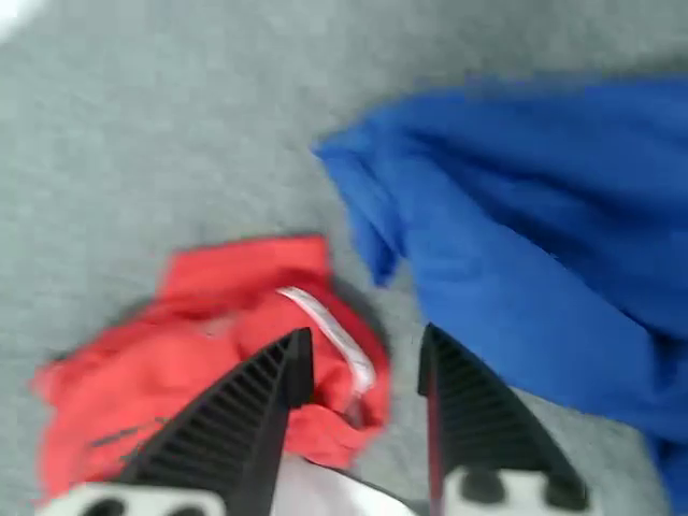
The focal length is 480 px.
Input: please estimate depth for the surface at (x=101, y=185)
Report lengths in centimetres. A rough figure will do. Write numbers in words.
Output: Thirty-two centimetres.
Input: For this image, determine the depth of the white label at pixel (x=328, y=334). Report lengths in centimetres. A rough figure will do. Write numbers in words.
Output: Twenty-four centimetres.
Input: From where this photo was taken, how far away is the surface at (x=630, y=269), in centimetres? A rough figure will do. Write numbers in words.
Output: Twenty-three centimetres.
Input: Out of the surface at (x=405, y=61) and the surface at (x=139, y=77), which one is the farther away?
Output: The surface at (x=139, y=77).
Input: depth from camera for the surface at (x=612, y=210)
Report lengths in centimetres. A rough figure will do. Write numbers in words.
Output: Twenty-four centimetres.
